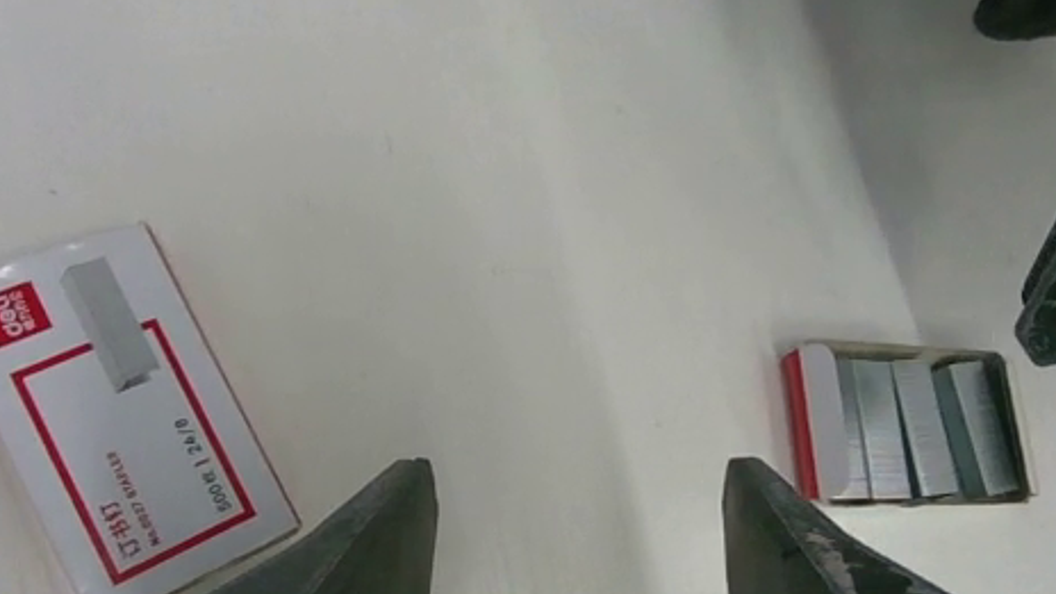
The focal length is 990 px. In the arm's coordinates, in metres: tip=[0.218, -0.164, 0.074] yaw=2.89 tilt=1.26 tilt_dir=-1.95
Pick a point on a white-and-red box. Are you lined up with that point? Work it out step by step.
White-and-red box: at (89, 365)
Spot straight below the gripper: (465, 550)
Error right in the image ≈ -0.075 m
Error up in the image ≈ 0.028 m
Image right, in the arm's axes = (cos(yaw), sin(yaw)) = (cos(2.89), sin(2.89)) = (-0.969, 0.249)
Image up, in the arm's axes = (-sin(yaw), cos(yaw)) = (-0.249, -0.969)
Move = error right * image right + error up * image up = -0.075 * (-0.969, 0.249) + 0.028 * (-0.249, -0.969) = (0.066, -0.046) m
New position = tip + move = (0.218, -0.164) + (0.066, -0.046) = (0.284, -0.210) m
Length of the move = sqrt(0.066^2 + (-0.046)^2) = 0.080 m
Lined up (within 0.02 m)? 0.080 >= 0.02, so no
